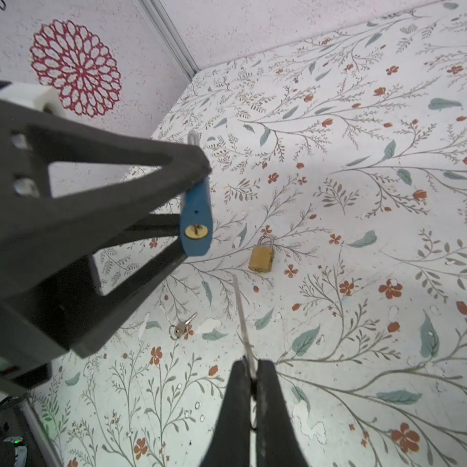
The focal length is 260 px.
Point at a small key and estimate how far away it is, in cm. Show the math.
Position in the image: (177, 329)
Edge pixels: (170, 335), (196, 315)
Span in the image = √((196 − 170)² + (335 − 315)²) = 33 px
Actual span ≈ 3.9 cm
Distance from the camera = focal length × actual span ÷ span in the image = 260 × 3.9 ÷ 33 = 30.7 cm
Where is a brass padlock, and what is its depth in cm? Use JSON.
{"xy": [260, 261], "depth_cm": 28.4}
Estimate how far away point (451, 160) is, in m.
0.255
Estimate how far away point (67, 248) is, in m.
0.077
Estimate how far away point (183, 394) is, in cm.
26.0
